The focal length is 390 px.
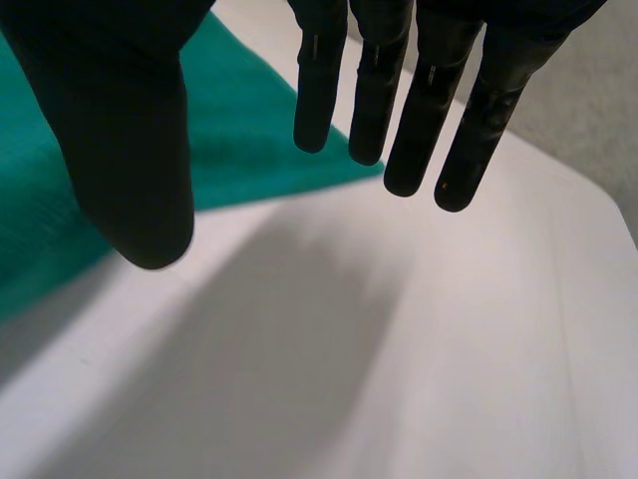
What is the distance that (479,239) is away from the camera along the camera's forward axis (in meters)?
0.33

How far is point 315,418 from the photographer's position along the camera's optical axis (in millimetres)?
176

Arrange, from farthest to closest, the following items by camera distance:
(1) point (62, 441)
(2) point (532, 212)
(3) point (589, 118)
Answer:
1. (3) point (589, 118)
2. (2) point (532, 212)
3. (1) point (62, 441)

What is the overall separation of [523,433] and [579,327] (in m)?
0.13

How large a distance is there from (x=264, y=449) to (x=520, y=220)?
1.095 ft

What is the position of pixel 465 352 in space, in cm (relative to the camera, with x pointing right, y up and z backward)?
(8.9, -6.9, -23.3)

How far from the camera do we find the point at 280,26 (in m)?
0.52

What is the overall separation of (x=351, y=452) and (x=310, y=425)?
0.02 metres

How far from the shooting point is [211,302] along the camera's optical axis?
0.20 m

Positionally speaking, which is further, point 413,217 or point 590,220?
point 590,220

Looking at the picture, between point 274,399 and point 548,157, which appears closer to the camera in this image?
point 274,399

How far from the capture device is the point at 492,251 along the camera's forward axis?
0.32 meters

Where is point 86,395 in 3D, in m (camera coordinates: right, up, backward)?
(-0.088, -0.061, -0.149)

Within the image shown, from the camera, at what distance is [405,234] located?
29.0 centimetres

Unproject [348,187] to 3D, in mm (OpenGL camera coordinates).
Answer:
(25, 38, -303)

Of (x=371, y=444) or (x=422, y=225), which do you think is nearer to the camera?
(x=371, y=444)

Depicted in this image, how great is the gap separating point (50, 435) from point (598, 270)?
443mm

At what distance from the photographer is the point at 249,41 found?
0.44 metres

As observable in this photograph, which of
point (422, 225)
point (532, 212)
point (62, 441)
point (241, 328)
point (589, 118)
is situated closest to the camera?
point (62, 441)

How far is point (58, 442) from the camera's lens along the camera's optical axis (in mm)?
137

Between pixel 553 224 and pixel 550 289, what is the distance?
0.12m

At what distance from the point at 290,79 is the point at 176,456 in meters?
0.36

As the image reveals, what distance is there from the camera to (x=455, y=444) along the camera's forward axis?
19.0 cm
